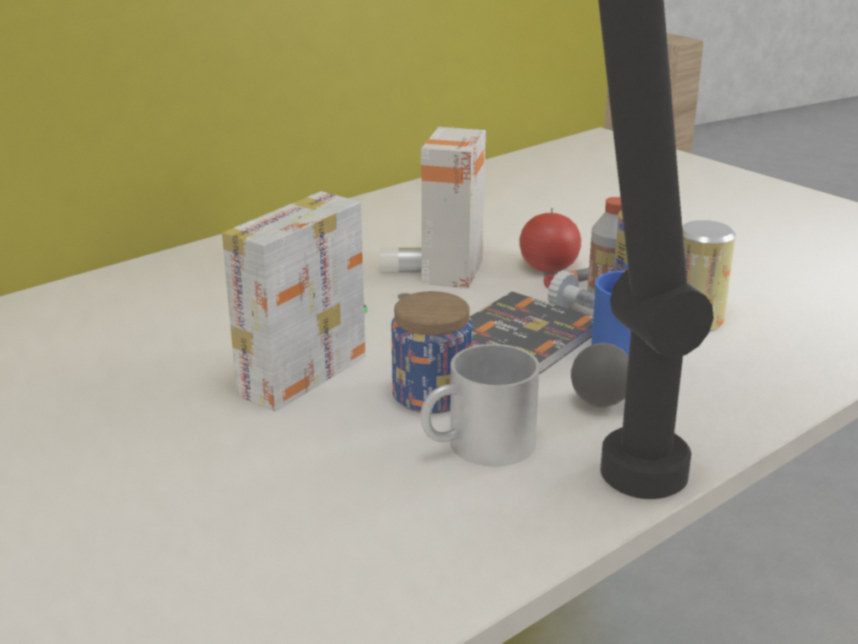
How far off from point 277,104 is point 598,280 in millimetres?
598

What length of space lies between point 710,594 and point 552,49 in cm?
102.5

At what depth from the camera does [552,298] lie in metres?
1.382

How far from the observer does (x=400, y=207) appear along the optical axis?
1.725 meters

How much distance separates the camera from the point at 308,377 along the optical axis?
1210 millimetres

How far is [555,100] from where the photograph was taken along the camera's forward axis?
1.999 m

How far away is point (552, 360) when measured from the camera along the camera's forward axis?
4.171 ft

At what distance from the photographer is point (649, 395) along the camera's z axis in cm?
100.6

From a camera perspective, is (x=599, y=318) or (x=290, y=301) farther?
(x=599, y=318)

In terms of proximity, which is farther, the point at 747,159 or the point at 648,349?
the point at 747,159

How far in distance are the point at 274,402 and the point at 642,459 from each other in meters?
0.389

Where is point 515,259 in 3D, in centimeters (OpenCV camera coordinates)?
(12.0, -8.6, 154.4)

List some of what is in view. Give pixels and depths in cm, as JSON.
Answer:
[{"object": "ball", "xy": [600, 375], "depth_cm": 114.9}, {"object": "mug", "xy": [489, 409], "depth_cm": 106.0}]

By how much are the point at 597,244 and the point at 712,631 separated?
0.901 m

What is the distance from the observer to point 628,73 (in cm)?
85.9

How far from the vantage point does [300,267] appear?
114.9 centimetres

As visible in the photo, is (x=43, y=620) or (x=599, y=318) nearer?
(x=43, y=620)

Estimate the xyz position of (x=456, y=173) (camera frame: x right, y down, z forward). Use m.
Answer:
(0.034, -0.185, 1.390)
